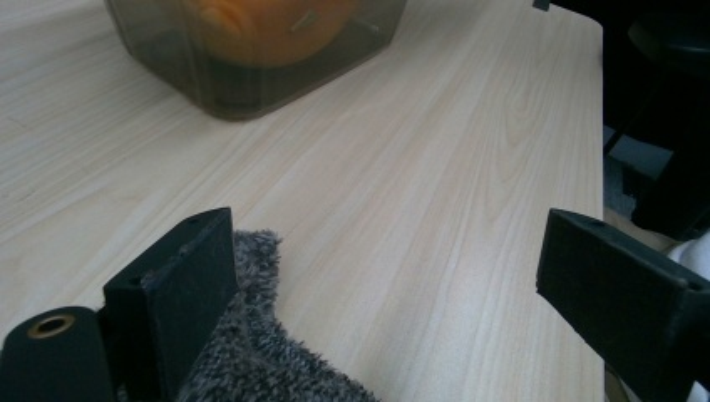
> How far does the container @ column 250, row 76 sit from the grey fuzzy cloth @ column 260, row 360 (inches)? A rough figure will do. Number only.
6
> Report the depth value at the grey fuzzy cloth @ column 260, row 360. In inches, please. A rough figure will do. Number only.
5
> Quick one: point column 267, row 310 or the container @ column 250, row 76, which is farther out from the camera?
container @ column 250, row 76
